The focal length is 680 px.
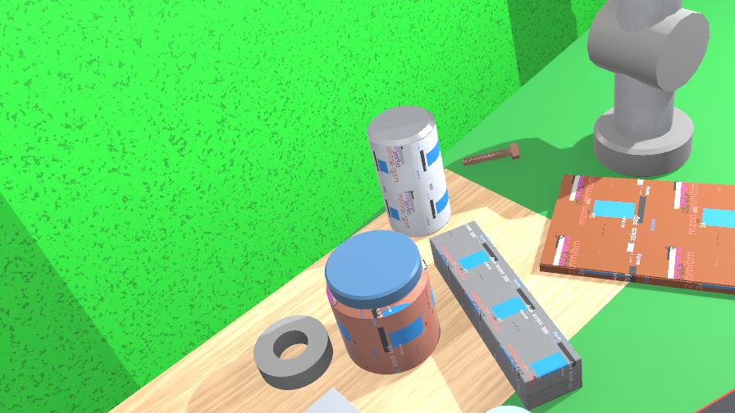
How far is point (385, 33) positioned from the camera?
3.861ft

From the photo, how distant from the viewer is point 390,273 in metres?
0.532

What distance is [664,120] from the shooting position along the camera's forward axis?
67.9cm

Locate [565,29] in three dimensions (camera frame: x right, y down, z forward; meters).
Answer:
(0.466, -0.416, 1.610)

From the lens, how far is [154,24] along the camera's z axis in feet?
2.855

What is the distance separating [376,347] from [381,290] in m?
0.057

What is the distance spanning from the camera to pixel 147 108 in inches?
35.46

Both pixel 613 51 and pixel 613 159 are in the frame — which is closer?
pixel 613 51

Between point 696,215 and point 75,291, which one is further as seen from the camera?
point 75,291

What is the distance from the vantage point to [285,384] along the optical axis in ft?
1.915

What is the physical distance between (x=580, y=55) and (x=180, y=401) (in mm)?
657

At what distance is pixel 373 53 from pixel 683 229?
679mm

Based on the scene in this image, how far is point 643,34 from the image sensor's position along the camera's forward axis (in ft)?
2.021

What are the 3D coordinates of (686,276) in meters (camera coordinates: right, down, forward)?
(0.270, 0.059, 0.579)

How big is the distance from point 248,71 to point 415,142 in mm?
452

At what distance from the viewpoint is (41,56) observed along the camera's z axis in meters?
0.784

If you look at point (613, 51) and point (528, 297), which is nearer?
point (528, 297)
